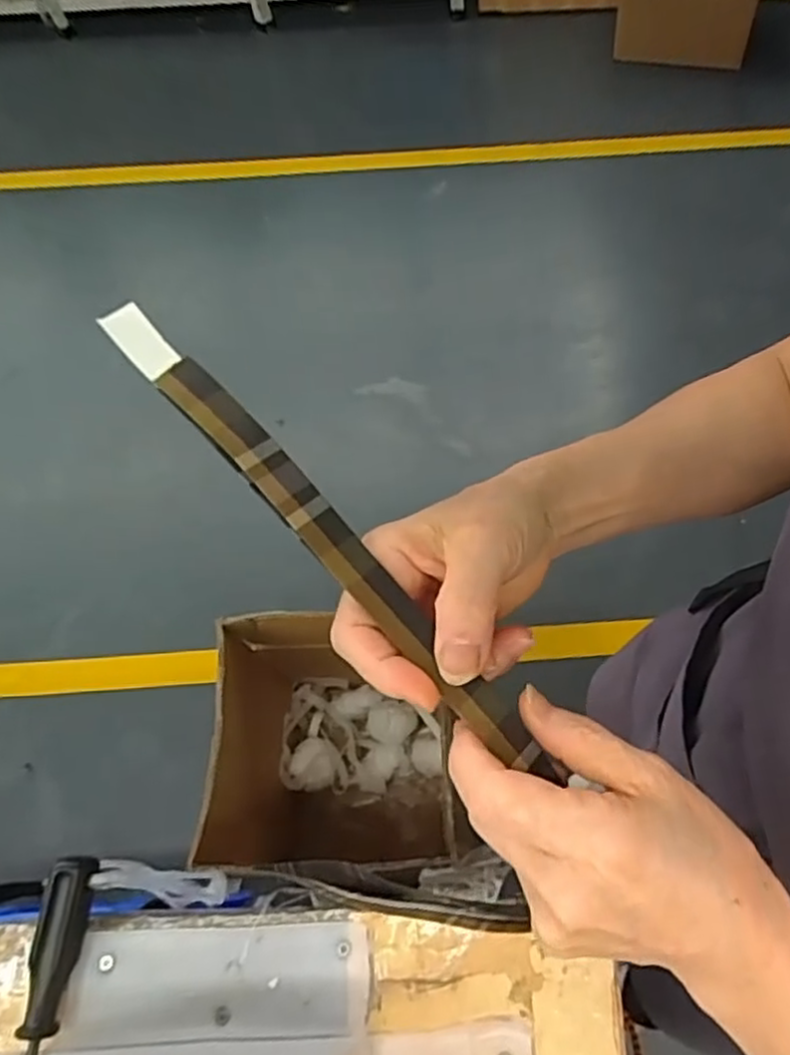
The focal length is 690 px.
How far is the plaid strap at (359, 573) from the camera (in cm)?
25.1
